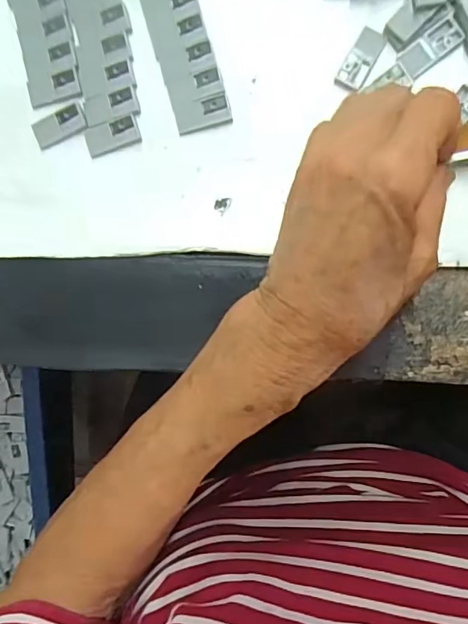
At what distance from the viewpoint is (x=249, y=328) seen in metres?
0.196

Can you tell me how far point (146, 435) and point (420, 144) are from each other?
0.161m

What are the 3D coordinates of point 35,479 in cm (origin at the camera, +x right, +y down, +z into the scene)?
(-15.5, 13.1, 37.6)

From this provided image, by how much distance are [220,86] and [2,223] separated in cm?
13.0

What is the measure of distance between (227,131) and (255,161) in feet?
0.068

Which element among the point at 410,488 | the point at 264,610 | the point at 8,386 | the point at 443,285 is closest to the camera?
the point at 264,610

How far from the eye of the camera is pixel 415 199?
0.160 m

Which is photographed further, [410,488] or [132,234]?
[410,488]

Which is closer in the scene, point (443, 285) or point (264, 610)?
point (264, 610)

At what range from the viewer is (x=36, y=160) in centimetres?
25.0

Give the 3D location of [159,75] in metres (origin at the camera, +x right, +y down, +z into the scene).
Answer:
(-0.037, -0.118, 0.240)

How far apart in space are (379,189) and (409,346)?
0.105 m

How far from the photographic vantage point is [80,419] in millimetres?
384

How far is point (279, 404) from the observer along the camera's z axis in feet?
0.638

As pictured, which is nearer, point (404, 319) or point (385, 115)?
point (385, 115)

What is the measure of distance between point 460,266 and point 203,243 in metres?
0.122

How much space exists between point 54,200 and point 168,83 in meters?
0.083

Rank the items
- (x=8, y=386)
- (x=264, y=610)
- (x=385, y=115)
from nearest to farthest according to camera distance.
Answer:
(x=385, y=115), (x=264, y=610), (x=8, y=386)

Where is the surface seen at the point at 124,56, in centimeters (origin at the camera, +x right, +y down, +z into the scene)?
(-5.5, -12.8, 24.1)

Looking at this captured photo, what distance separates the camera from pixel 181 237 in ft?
0.768

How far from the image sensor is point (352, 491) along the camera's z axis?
27.4 cm

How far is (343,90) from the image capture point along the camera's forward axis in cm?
23.2

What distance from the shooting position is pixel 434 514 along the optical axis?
264 mm
